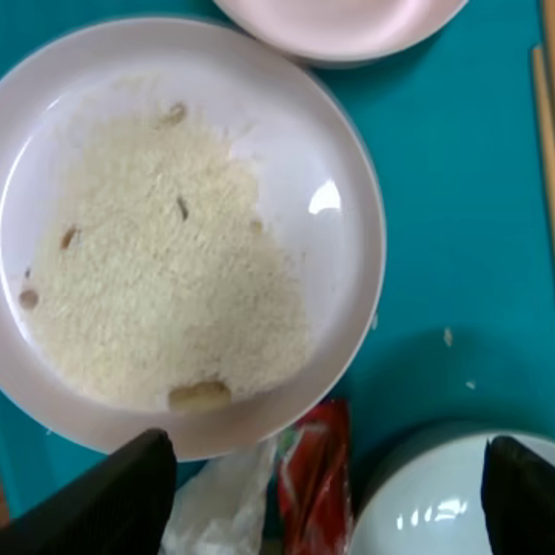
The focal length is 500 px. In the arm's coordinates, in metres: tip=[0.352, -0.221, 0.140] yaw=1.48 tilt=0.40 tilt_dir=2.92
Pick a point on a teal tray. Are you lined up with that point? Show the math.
Teal tray: pixel (438, 102)
Where the gripper would land: (313, 335)
Error right in the image ≈ 0.056 m
Error up in the image ≈ 0.108 m
Image right, in the arm's axes = (cos(yaw), sin(yaw)) = (cos(1.48), sin(1.48)) = (0.091, 0.996)
Image up, in the arm's axes = (-sin(yaw), cos(yaw)) = (-0.996, 0.091)
Move = error right × image right + error up × image up = 0.056 × (0.091, 0.996) + 0.108 × (-0.996, 0.091) = (-0.102, 0.066) m
Goal = tip + move = (0.352, -0.221) + (-0.102, 0.066) = (0.250, -0.155) m
Length of the move = √((-0.102)² + 0.066²) = 0.121 m
Lined up (within 0.02 m)? 0.121 ≥ 0.02, so no
